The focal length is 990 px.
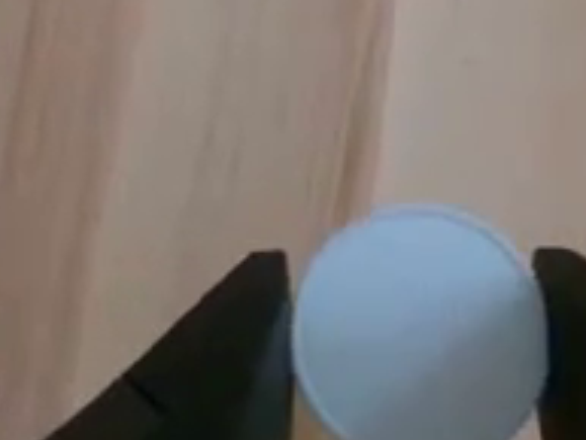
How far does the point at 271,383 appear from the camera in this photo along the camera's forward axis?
3.36 inches

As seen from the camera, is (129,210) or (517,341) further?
(129,210)

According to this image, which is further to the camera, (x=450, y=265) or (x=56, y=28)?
(x=56, y=28)

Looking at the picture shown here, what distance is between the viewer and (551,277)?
0.104 m

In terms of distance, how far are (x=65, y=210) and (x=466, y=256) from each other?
3.18 inches

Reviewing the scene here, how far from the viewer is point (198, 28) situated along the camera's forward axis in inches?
6.74

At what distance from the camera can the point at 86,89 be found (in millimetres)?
169

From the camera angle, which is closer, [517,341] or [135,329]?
[517,341]

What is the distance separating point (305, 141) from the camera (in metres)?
0.166

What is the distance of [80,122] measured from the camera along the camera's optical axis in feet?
0.549

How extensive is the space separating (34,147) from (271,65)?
0.042 m

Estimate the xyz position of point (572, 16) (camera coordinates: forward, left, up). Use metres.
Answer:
(0.171, -0.050, 0.036)

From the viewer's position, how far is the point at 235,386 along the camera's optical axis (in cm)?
7.6

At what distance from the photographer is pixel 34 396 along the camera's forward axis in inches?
6.18

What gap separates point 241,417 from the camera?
0.236 ft

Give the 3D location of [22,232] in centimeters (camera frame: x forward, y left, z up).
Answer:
(16.3, 4.3, -0.2)

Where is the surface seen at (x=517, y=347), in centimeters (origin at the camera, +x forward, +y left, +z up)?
(10.2, -2.3, -1.3)

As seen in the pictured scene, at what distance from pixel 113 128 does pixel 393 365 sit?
0.269 feet

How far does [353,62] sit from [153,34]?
0.035 m

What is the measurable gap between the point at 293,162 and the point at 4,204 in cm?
4.8

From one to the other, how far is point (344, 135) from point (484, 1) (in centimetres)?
3.5
